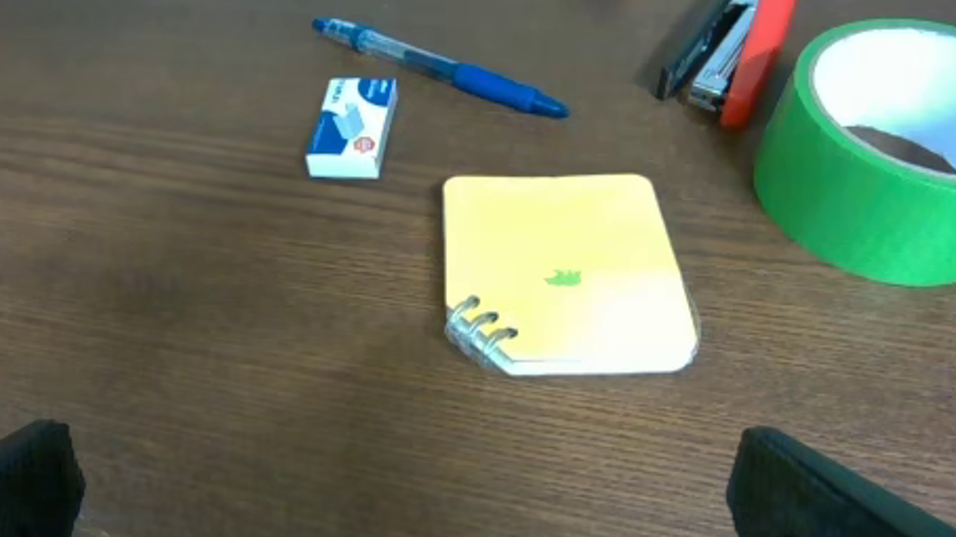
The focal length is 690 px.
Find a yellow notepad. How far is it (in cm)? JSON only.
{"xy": [561, 255], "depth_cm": 24.5}
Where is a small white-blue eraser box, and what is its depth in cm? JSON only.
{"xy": [344, 154], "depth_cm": 28.5}
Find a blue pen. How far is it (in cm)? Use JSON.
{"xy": [470, 78], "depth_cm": 31.8}
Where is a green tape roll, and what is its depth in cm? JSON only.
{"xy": [944, 205], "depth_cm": 21.0}
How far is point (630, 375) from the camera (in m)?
0.227
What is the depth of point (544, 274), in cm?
24.0
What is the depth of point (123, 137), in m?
0.325
